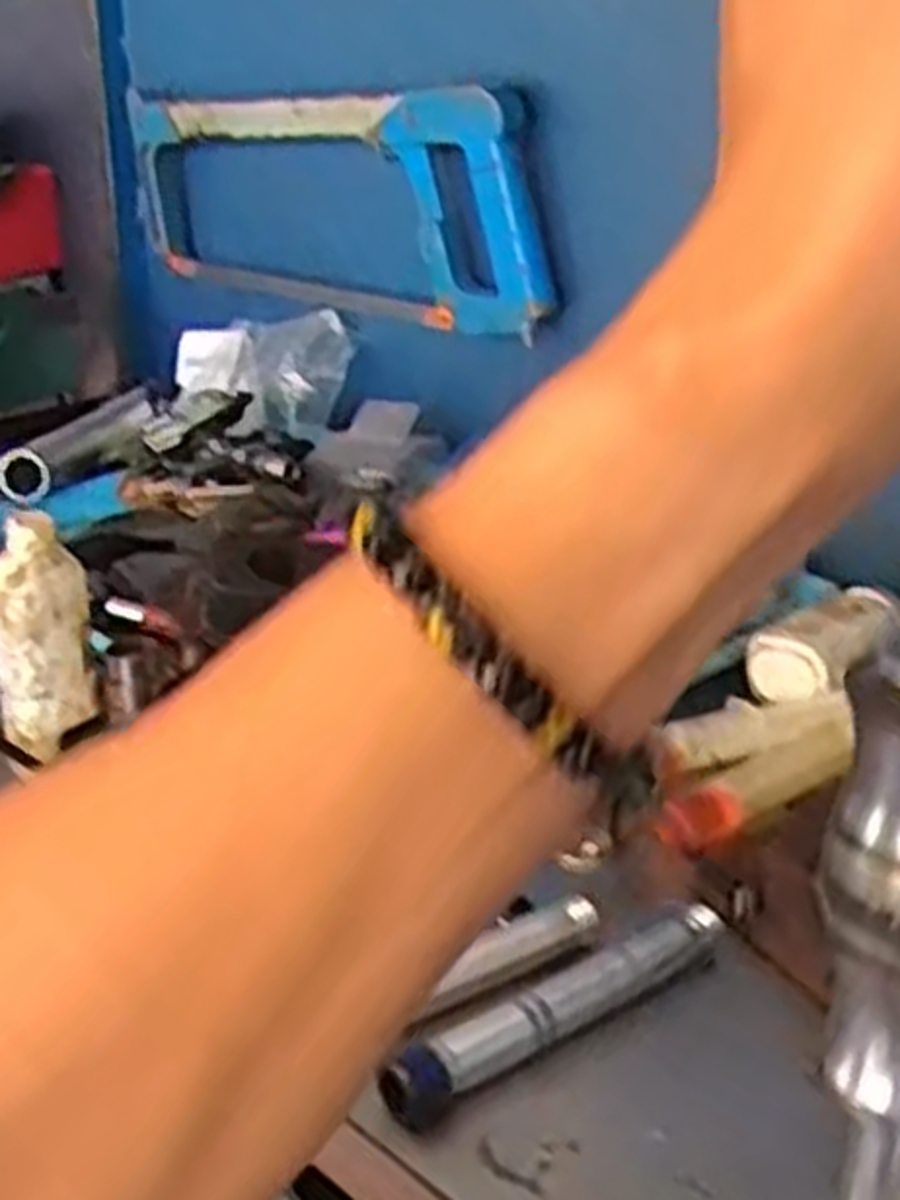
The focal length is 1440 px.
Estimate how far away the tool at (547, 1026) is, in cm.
45.9
